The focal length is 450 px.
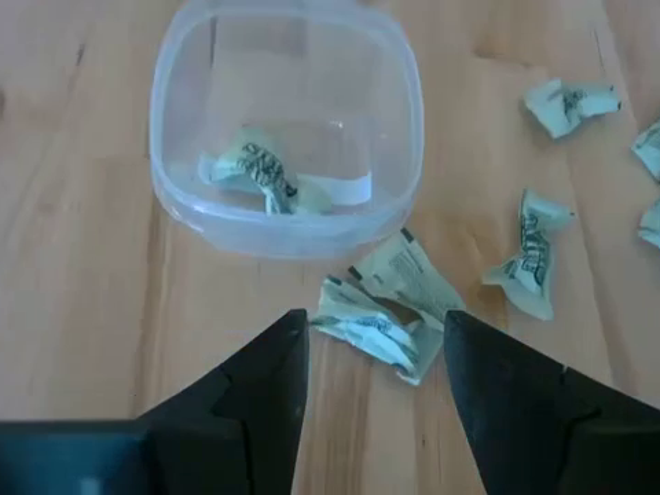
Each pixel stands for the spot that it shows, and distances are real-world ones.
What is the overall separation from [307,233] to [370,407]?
76mm

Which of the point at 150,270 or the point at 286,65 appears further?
the point at 286,65

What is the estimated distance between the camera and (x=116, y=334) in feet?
0.530

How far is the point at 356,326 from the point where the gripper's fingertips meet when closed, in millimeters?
57

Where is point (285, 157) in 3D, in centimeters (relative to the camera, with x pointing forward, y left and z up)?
(19.2, 1.9, 3.9)

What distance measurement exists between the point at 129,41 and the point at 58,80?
0.036m

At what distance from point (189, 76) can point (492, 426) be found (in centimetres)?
19.1

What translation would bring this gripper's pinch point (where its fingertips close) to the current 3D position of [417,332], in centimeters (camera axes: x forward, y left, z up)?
(6.5, -2.2, -1.3)

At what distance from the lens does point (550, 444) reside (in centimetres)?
6.2

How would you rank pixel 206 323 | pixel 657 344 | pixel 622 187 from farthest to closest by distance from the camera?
pixel 622 187 → pixel 657 344 → pixel 206 323

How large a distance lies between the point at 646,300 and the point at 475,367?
0.520 feet

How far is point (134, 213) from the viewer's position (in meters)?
0.178

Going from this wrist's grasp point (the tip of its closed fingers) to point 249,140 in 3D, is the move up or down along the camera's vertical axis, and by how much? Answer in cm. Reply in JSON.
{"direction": "up", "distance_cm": 6.5}

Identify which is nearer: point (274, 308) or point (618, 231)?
point (274, 308)

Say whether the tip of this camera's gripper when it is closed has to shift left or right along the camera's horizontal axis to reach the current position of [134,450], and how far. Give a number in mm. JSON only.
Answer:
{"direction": "left", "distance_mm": 28}

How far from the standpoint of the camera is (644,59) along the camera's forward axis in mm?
251

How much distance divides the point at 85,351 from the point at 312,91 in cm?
14.5

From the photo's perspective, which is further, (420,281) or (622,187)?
(622,187)

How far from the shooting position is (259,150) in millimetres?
182

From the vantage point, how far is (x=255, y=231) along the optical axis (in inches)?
5.14

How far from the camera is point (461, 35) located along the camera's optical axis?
0.779 feet

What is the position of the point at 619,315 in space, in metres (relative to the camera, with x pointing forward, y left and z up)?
(0.192, -0.128, -0.030)

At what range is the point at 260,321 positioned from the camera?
0.558 feet

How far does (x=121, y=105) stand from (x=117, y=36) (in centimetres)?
3.8

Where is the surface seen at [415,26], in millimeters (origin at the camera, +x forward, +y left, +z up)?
(235, -45, 117)

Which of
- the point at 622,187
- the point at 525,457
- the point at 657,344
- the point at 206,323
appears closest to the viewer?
the point at 525,457

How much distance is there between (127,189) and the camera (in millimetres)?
181
